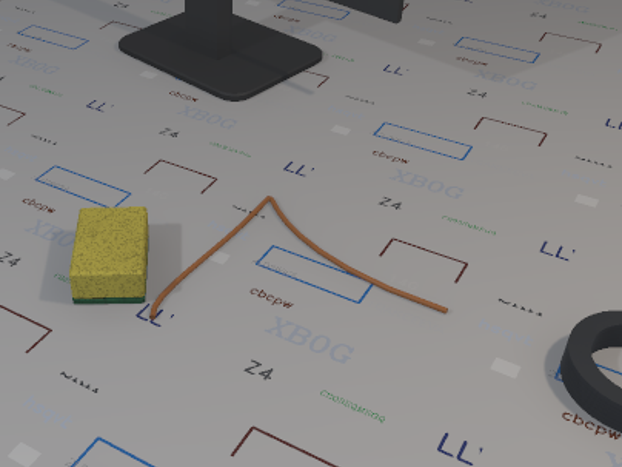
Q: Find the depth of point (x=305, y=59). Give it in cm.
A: 103.8
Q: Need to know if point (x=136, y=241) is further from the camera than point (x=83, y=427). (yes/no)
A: Yes
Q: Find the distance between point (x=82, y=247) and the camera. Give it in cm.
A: 68.8
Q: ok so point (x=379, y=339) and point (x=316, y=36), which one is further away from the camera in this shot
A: point (x=316, y=36)
